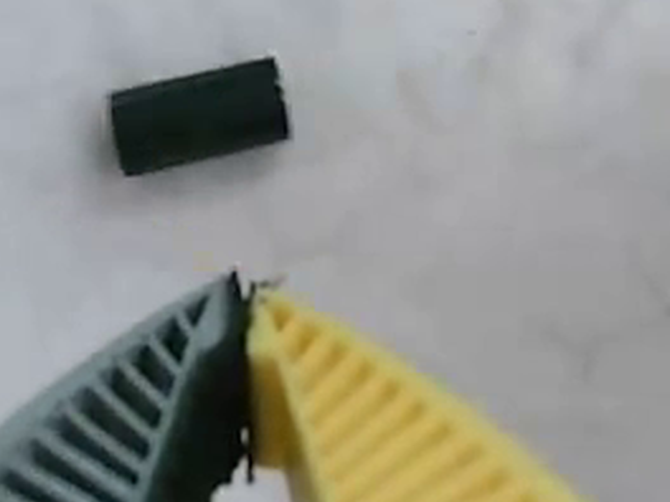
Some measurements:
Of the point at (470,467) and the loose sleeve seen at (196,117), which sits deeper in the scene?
The loose sleeve seen at (196,117)
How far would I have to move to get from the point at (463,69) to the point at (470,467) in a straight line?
~16.9 cm
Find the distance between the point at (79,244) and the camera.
~25.8 cm
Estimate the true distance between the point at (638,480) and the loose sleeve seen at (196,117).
~12.1 cm
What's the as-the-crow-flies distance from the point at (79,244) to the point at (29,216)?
~1.4 cm
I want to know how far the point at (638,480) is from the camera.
~24.6 cm
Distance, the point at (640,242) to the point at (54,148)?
~13.4 cm
